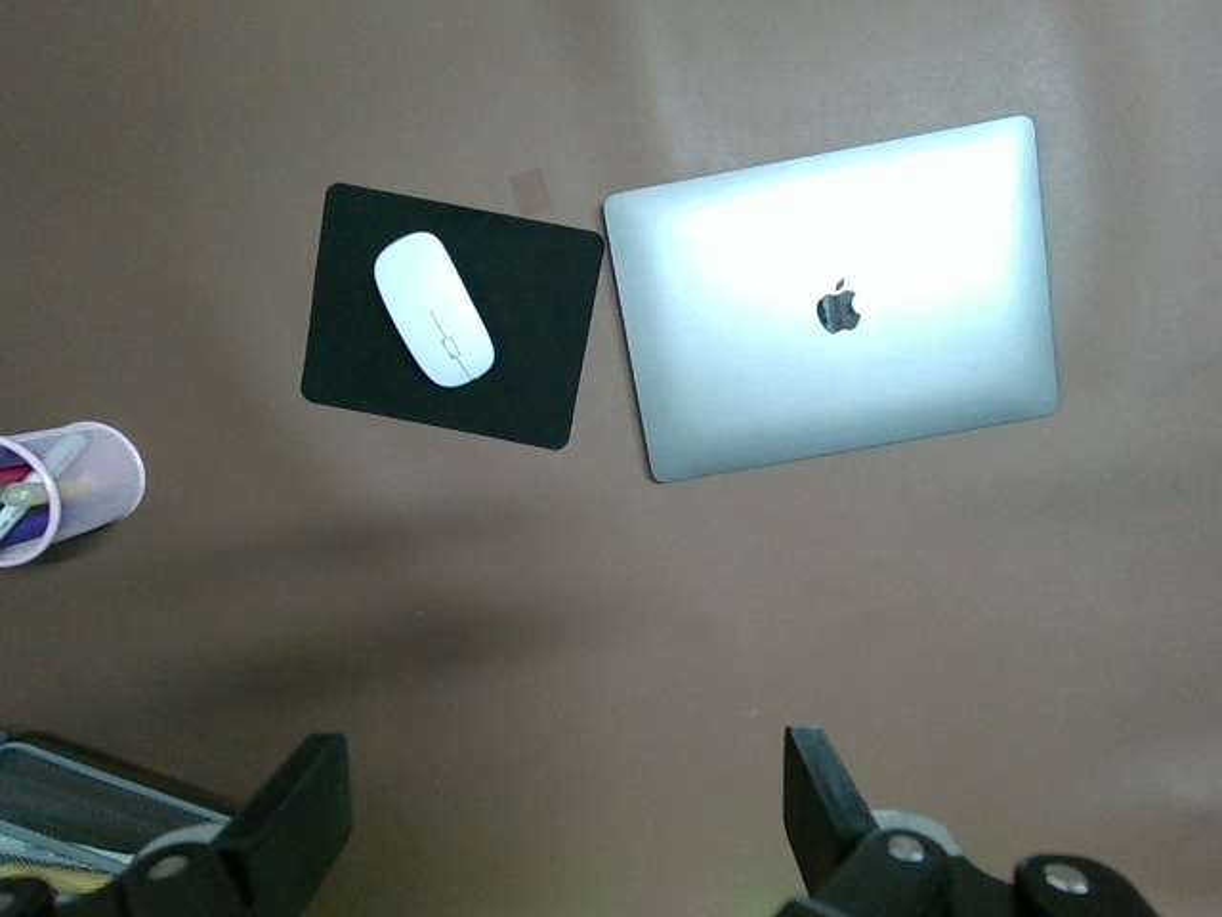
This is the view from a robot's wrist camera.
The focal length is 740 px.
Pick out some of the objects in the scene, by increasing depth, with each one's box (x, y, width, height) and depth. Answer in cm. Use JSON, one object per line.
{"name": "marker pen", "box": [0, 508, 50, 40], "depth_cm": 50.1}
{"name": "white computer mouse", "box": [374, 231, 121, 157], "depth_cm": 52.3}
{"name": "silver laptop", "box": [605, 117, 453, 364], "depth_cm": 52.5}
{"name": "black mouse pad", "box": [302, 183, 301, 266], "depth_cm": 53.9}
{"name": "white pen holder", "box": [0, 422, 145, 145], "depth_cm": 54.2}

